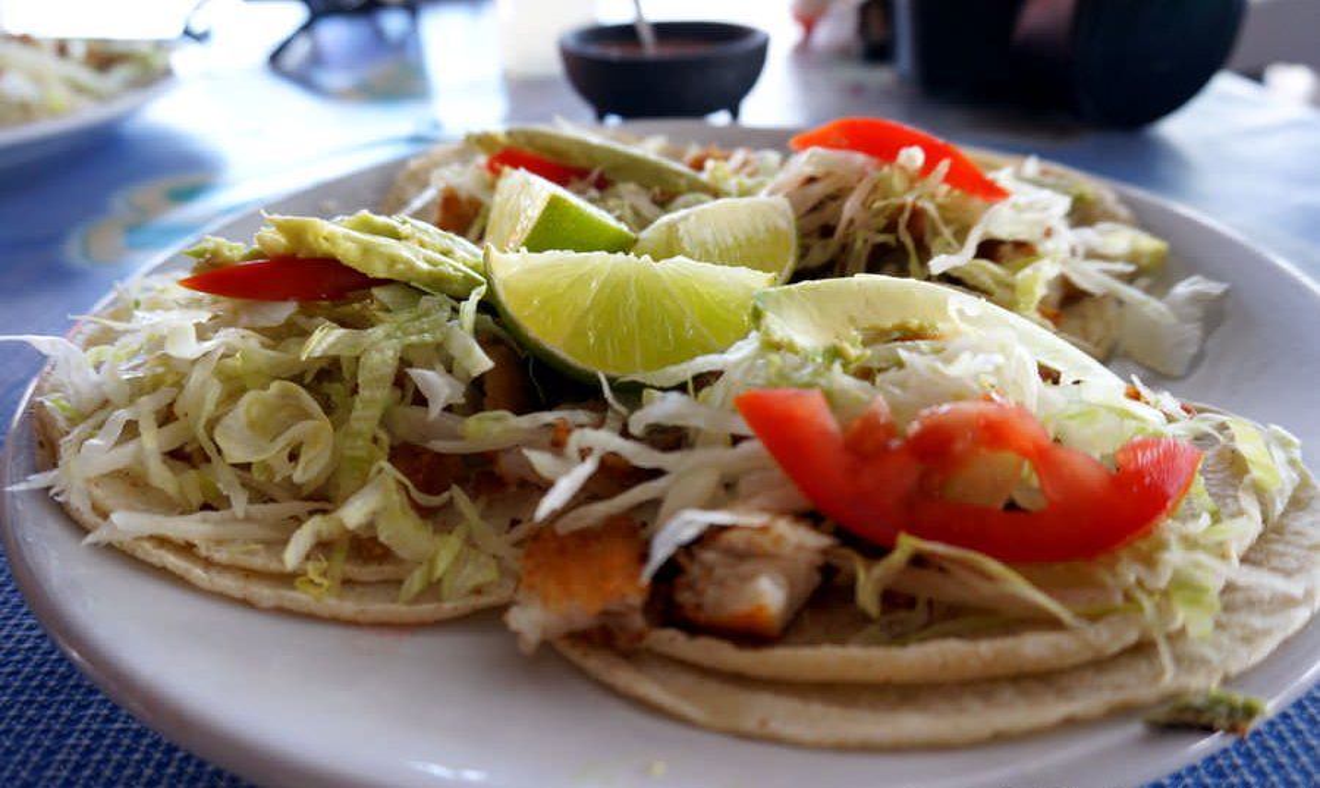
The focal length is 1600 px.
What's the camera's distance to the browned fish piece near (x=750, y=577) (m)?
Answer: 0.226 m
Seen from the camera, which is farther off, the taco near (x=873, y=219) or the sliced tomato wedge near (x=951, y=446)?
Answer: The taco
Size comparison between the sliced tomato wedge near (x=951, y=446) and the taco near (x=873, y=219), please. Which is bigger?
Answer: The taco
